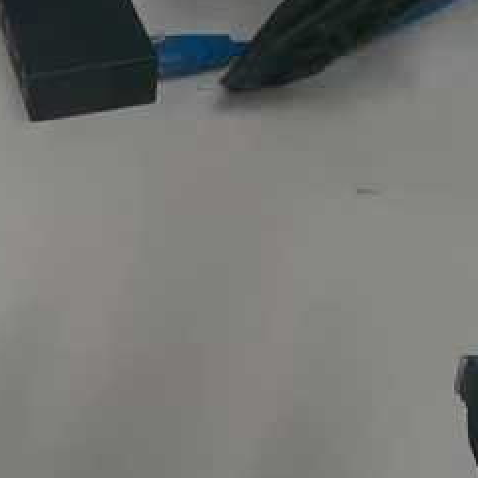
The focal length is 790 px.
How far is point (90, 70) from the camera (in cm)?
25.1
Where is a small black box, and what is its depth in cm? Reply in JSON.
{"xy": [82, 52], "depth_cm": 25.4}
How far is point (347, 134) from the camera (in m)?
0.259
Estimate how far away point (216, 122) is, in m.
0.261
